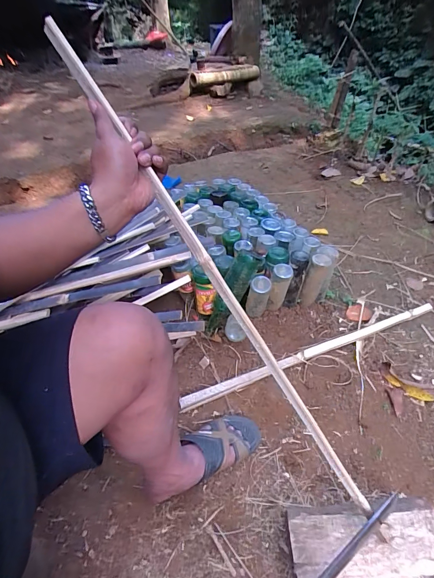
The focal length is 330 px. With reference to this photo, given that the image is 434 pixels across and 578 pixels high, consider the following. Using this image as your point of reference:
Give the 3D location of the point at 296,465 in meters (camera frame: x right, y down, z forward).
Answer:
(0.183, 0.406, 0.761)

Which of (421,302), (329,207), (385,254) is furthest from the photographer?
(329,207)

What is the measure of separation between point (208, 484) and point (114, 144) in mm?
704

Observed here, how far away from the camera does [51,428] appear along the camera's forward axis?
0.40m

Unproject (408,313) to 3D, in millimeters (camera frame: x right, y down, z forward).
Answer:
(633, 81, 1091)

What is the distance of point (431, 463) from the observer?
0.76m

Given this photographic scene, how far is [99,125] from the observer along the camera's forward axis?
392 millimetres

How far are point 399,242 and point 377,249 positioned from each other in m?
0.12

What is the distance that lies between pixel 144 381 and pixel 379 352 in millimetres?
777

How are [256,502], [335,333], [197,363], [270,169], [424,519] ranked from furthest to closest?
1. [270,169]
2. [335,333]
3. [197,363]
4. [256,502]
5. [424,519]

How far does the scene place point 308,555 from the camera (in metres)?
0.55

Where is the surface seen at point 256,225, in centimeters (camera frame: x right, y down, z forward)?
(13.5, -21.7, 113.5)

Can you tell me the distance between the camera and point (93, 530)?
67.3 centimetres

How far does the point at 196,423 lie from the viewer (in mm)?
822

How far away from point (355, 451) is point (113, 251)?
32.40 inches

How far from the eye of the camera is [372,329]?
3.388ft

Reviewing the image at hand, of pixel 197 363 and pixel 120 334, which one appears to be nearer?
pixel 120 334

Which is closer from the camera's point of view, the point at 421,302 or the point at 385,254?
the point at 421,302

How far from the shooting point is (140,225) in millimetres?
1028

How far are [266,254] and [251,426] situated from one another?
49.1 centimetres

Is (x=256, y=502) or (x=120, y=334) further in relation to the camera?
(x=256, y=502)

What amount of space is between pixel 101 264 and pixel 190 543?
2.320 feet

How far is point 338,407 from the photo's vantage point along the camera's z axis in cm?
85.0
